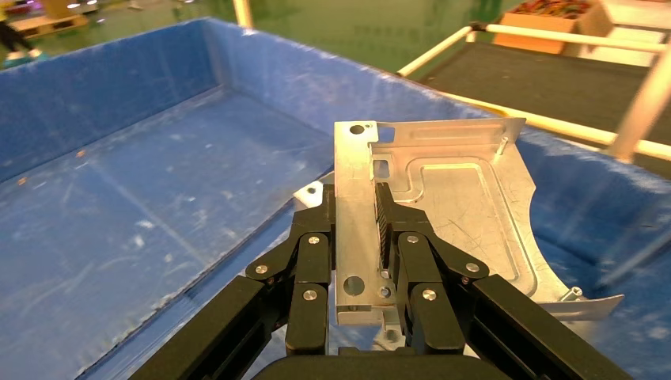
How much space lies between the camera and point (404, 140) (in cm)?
21.6

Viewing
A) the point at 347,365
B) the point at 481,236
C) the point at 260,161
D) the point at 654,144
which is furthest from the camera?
the point at 654,144

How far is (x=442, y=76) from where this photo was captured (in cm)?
115.7

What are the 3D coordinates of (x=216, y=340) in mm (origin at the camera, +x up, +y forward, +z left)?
(-35, 81, 28)

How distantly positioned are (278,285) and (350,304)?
36 millimetres

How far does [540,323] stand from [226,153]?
13.45 inches

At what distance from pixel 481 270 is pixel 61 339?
10.46 inches

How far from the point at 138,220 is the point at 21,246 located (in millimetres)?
87

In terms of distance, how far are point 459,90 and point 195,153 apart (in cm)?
92.5

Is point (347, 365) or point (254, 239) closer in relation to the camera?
point (347, 365)

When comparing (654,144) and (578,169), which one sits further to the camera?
(654,144)

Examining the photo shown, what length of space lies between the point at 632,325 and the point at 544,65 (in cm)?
124.4

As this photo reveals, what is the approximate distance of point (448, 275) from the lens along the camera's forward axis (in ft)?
0.355

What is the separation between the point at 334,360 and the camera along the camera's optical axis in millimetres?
69

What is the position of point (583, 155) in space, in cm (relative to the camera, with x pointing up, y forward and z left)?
(2.7, 23.4, -17.0)

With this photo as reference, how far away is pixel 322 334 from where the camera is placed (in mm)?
82

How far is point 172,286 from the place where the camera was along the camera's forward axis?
0.254 metres

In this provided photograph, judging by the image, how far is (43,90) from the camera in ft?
1.087

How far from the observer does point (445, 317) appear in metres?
0.085

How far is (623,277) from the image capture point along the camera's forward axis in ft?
0.748

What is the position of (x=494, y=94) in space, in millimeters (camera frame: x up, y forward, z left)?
(303, 1040, -482)

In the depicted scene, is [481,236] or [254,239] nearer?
[481,236]

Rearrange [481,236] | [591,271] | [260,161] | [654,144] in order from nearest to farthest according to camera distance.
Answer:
[481,236]
[591,271]
[260,161]
[654,144]
